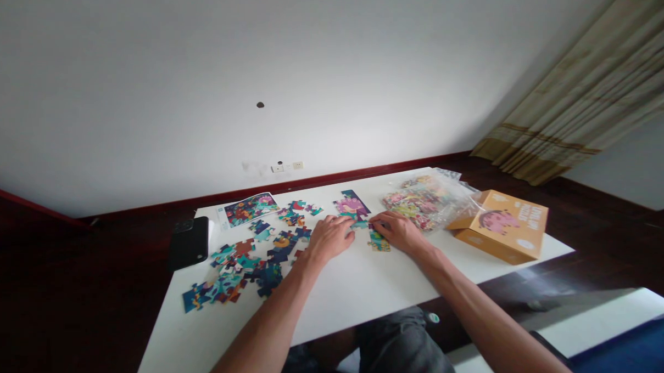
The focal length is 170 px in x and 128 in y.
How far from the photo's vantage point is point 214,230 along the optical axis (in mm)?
470

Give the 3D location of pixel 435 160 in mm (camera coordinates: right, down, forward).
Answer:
(1272, -433, 2212)

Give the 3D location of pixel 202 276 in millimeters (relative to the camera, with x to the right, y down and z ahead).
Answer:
(-293, 269, 368)

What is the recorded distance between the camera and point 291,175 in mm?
1527

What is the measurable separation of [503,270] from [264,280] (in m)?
0.513

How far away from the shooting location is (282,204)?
0.550 m

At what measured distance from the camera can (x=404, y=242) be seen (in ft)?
1.309

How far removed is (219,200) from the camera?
1.501m

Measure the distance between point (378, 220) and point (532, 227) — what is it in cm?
33.9

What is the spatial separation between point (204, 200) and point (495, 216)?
1.857 meters

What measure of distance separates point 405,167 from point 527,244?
1.789 m

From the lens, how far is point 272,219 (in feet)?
1.640

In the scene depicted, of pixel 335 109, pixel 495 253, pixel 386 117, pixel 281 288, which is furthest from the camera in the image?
pixel 386 117

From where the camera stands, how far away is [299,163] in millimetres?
1421

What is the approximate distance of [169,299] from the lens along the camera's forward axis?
334 millimetres

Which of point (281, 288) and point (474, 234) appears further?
point (474, 234)

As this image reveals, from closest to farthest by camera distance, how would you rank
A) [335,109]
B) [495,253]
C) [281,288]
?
[281,288]
[495,253]
[335,109]

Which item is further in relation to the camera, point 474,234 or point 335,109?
point 335,109

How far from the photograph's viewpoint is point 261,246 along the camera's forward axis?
16.79 inches

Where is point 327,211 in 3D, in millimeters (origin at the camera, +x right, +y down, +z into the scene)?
(-15, 101, 529)

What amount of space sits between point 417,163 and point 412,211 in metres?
1.870

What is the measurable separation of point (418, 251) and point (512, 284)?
1.033 m

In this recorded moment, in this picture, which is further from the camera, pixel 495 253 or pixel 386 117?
pixel 386 117
